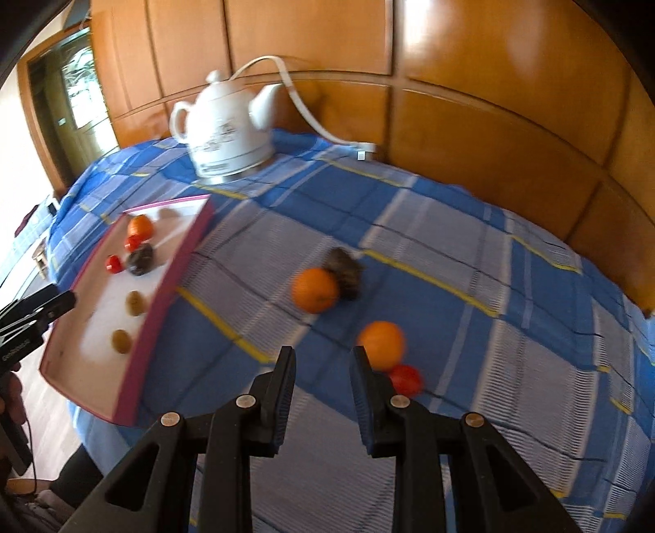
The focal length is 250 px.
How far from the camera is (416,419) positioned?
68mm

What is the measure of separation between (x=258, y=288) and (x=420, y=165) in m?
0.354

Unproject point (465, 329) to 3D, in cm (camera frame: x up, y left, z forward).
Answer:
(-4.2, -13.7, 21.1)

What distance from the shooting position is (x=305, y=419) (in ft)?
0.559

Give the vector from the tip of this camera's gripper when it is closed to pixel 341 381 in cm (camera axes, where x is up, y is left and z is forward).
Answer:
(-3.9, -1.4, 6.0)

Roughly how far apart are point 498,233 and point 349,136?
31.7 centimetres

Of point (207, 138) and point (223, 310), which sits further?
point (207, 138)

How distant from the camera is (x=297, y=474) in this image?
0.143 m

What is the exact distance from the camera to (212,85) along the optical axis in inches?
11.18

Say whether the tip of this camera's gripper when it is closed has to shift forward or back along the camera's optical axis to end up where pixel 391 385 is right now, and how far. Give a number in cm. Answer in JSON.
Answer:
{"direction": "back", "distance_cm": 4.1}

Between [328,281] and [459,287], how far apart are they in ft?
0.476

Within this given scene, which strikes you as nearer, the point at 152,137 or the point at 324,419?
the point at 324,419

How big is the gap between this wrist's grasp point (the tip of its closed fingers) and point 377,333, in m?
0.070

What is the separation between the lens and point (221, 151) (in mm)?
334

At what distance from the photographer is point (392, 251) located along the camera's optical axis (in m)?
0.271

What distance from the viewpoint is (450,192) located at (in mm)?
344

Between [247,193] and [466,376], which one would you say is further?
[247,193]

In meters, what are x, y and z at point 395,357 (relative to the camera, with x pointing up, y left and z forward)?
(-0.054, -0.055, 0.179)

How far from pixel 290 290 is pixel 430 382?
0.506 ft

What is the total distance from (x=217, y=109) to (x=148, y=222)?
0.200 meters

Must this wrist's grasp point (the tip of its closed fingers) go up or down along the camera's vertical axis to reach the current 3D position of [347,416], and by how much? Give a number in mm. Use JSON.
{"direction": "down", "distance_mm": 62}

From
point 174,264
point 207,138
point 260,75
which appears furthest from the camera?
point 260,75

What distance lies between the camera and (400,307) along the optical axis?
0.230 metres

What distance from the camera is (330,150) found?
0.429 m

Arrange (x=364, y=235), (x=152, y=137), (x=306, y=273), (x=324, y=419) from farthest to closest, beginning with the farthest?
(x=152, y=137)
(x=364, y=235)
(x=306, y=273)
(x=324, y=419)

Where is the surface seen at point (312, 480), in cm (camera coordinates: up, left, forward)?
(-13.9, 0.7, 14.1)

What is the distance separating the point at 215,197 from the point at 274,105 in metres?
0.175
